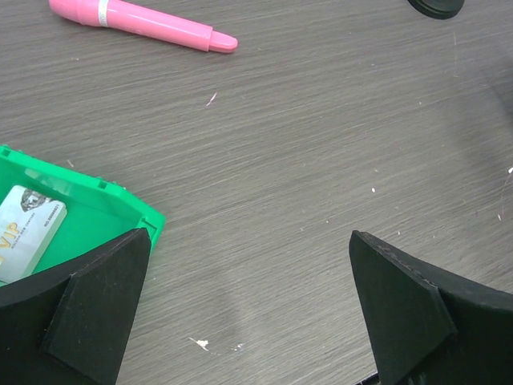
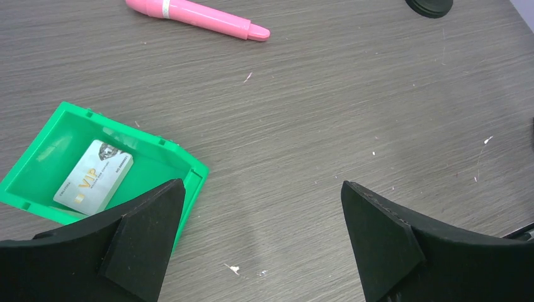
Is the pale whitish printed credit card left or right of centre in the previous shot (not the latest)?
left
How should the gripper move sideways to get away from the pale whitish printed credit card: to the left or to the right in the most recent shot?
right
